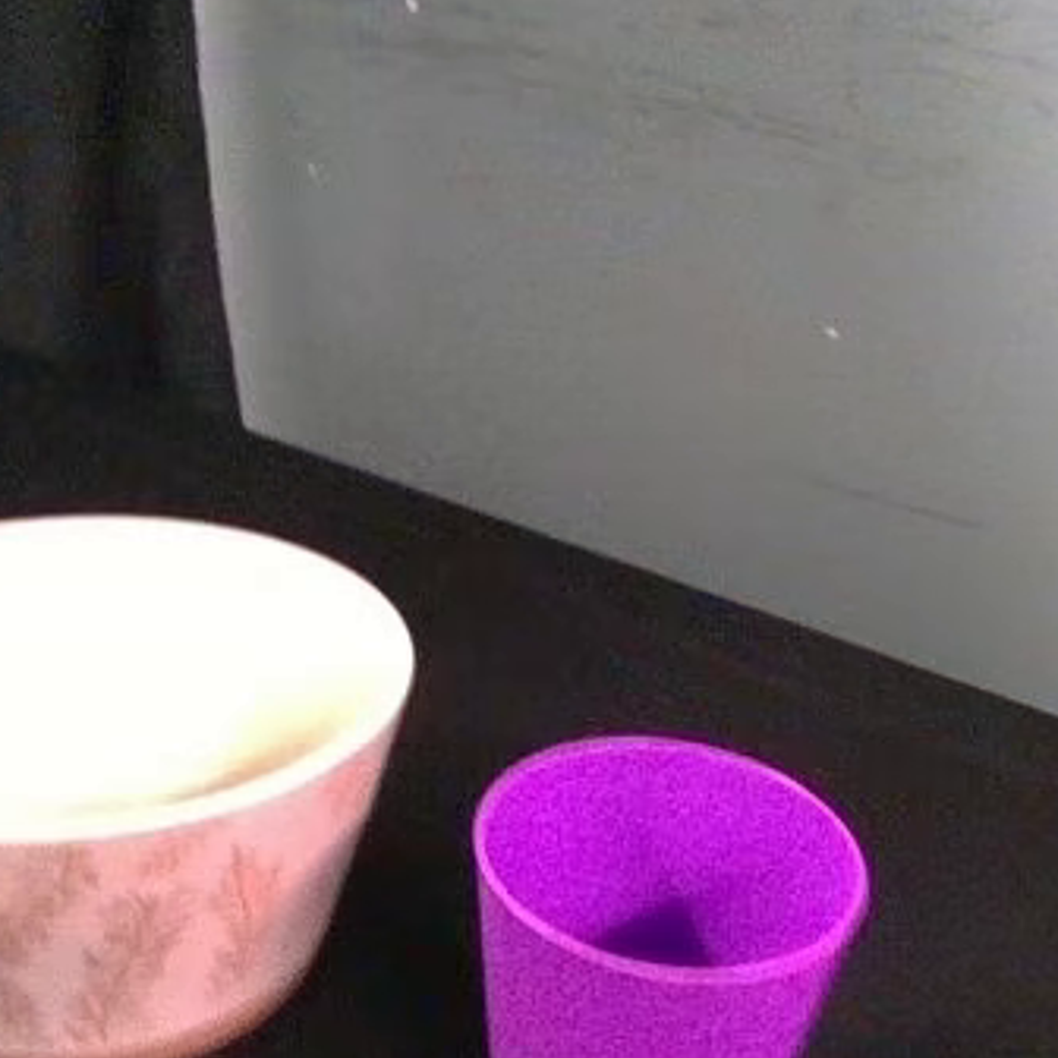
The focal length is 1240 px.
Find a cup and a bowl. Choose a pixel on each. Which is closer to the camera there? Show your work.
Cup: at (675, 895), depth ≈ 23.6 cm
Bowl: at (58, 763), depth ≈ 30.8 cm
Compare the depths: 23.6 < 30.8
Closer: cup
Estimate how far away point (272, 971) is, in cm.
25.3
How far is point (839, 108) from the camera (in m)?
0.673
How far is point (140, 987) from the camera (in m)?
0.226
